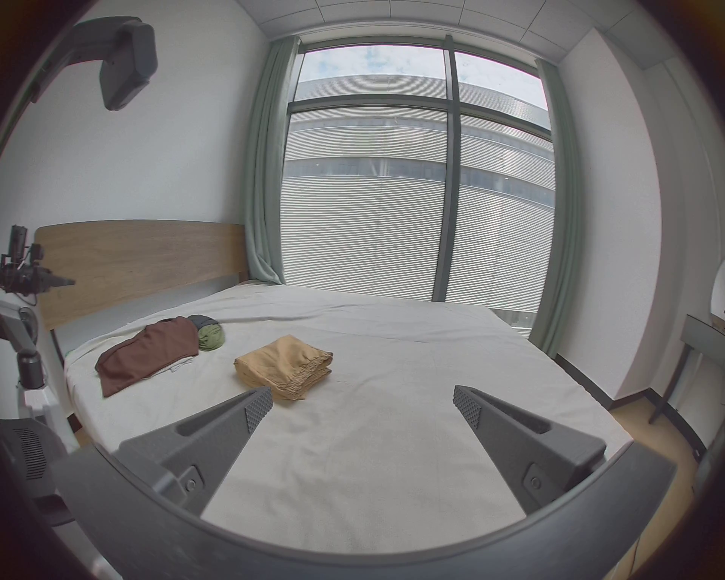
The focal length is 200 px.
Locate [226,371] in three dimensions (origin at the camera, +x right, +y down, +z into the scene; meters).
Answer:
(-0.403, 0.240, 0.485)

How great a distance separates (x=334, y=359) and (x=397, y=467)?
1.266 ft

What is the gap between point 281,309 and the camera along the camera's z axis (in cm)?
99.1

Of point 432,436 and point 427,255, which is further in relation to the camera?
point 427,255

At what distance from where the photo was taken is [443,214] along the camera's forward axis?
1358 mm

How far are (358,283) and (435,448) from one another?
1293 mm

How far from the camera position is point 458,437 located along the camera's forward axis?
1.096 ft

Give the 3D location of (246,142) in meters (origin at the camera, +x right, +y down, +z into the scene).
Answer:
(-0.981, -1.252, 1.263)

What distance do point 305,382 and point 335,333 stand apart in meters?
0.346

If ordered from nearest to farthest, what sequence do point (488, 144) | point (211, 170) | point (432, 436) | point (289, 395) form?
point (432, 436)
point (289, 395)
point (211, 170)
point (488, 144)

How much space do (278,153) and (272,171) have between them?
0.537ft

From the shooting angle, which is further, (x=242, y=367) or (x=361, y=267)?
(x=361, y=267)

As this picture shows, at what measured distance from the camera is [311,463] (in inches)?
10.84

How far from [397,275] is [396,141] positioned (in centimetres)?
108.3

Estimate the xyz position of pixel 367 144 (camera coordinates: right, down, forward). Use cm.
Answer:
(4.8, -116.0, 134.0)

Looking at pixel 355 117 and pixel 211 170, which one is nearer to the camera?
pixel 211 170

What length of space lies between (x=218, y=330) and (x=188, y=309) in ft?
1.310

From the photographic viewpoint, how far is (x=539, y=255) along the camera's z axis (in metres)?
1.230

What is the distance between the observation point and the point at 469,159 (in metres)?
1.210

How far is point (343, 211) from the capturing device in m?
1.453

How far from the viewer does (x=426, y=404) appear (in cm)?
43.7

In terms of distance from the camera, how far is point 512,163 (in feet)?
3.766

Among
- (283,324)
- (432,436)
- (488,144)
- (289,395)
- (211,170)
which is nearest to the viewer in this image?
(432,436)
